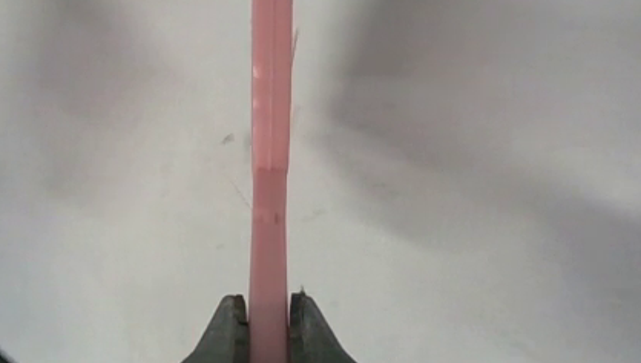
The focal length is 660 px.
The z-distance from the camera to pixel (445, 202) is 0.290 m.
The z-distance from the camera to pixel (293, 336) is 0.114 m.
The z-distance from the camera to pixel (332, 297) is 0.326 m.
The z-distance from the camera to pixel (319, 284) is 0.330 m.
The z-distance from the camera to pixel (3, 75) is 0.502 m.
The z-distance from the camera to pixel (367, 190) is 0.314 m.
